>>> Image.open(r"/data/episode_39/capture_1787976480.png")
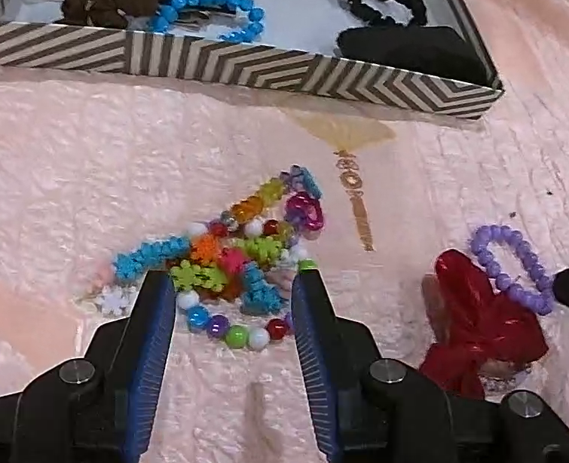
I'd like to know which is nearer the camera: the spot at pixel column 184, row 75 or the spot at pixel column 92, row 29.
The spot at pixel column 92, row 29
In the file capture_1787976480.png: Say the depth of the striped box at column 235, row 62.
234 millimeters
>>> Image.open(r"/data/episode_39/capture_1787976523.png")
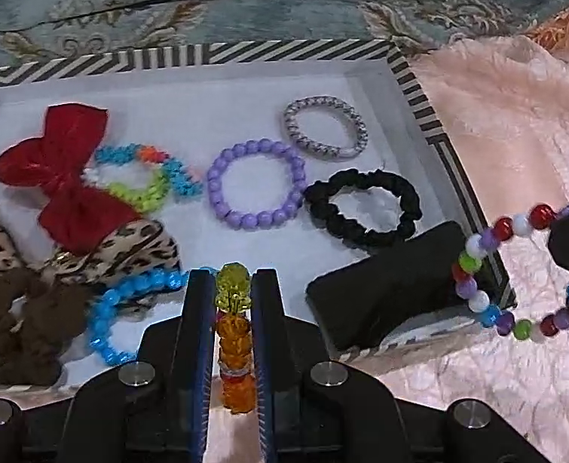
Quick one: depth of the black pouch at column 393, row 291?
239 millimeters
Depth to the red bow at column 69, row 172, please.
258 millimeters
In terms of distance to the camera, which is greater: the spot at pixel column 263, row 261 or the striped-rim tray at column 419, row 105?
The striped-rim tray at column 419, row 105
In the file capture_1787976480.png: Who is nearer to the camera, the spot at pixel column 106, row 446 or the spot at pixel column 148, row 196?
The spot at pixel column 106, row 446
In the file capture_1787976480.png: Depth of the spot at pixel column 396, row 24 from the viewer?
301 millimeters
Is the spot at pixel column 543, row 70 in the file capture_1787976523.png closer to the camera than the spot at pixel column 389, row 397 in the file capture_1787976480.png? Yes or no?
No
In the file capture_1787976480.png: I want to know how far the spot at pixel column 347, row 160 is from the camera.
258 millimeters
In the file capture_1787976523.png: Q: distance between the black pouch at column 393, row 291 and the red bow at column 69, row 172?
200 millimeters
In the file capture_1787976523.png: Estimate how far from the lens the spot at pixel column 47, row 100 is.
298 millimeters
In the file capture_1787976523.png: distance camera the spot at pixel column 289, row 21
350 millimeters
